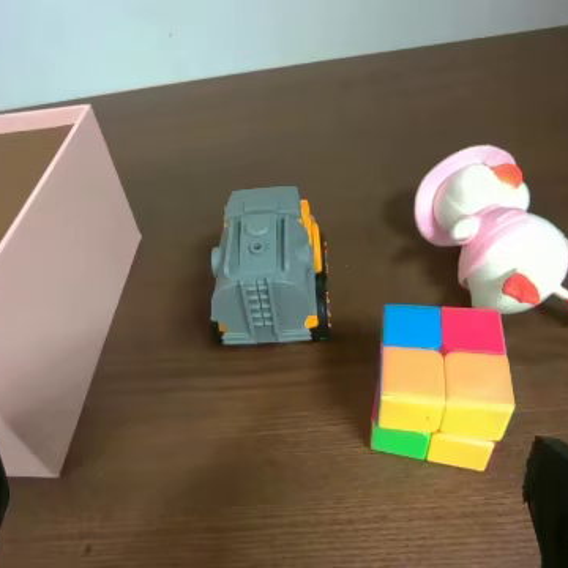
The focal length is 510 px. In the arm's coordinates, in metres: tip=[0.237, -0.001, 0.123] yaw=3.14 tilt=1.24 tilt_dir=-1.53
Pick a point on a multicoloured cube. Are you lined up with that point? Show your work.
Multicoloured cube: pixel (445, 387)
Spot straight below the gripper: below the picture
Gap right in the picture ≈ 0.063 m
Gap up in the picture ≈ 0.071 m
Picture right, in the arm's axes = (cos(yaw), sin(yaw)) = (cos(3.14), sin(3.14)) = (-1.000, 0.002)
Picture up, in the arm's axes = (-sin(yaw), cos(yaw)) = (-0.002, -1.000)
Move = gap right × picture right + gap up × picture up = 0.063 × (-1.000, 0.002) + 0.071 × (-0.002, -1.000) = (-0.063, -0.071) m
New position = tip + move = (0.237, -0.001) + (-0.063, -0.071) = (0.174, -0.072) m
Length of the move = √((-0.063)² + (-0.071)²) = 0.095 m
Lined up (within 0.02 m)? 0.095 ≥ 0.02, so no
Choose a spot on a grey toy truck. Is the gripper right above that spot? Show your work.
Grey toy truck: pixel (265, 269)
Spot straight below the gripper: below the picture
Gap right in the picture ≈ -0.004 m
Gap up in the picture ≈ 0.130 m
Picture right, in the arm's axes = (cos(yaw), sin(yaw)) = (cos(3.14), sin(3.14)) = (-1.000, 0.002)
Picture up, in the arm's axes = (-sin(yaw), cos(yaw)) = (-0.002, -1.000)
Move = gap right × picture right + gap up × picture up = -0.004 × (-1.000, 0.002) + 0.130 × (-0.002, -1.000) = (0.004, -0.130) m
New position = tip + move = (0.237, -0.001) + (0.004, -0.130) = (0.241, -0.131) m
Length of the move = √(0.004² + (-0.130)²) = 0.130 m
Lined up (within 0.02 m)? 0.130 ≥ 0.02, so no
